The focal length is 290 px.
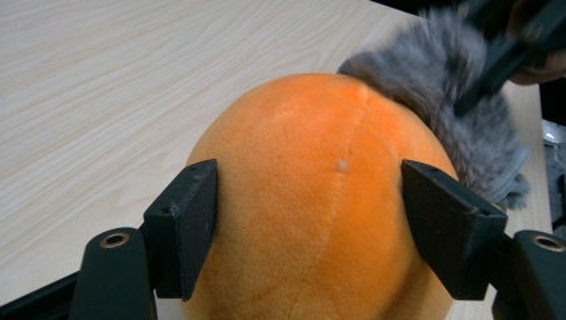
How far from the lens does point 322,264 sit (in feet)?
0.258

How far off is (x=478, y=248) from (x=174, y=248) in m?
0.067

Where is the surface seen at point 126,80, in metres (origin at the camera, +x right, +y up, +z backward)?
(-0.139, 0.071, -0.255)

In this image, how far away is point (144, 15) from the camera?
1.113 ft

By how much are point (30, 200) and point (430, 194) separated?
0.212m

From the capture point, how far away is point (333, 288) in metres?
0.078

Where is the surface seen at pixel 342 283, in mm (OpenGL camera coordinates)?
(16, -33, -78)

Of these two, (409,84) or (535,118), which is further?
(535,118)

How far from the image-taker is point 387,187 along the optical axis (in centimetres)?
8.9

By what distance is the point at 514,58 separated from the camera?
13.1 cm

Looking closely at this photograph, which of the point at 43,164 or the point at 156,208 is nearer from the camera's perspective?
the point at 156,208

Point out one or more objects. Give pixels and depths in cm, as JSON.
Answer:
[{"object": "orange plush", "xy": [314, 214], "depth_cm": 8.2}]

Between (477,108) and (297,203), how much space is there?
11.3 cm

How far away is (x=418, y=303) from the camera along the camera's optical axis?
0.084 m

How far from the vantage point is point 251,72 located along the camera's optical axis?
0.937ft

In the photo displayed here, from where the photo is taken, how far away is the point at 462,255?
65 millimetres

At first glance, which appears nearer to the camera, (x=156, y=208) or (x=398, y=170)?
(x=156, y=208)

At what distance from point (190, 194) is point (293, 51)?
28.5 centimetres
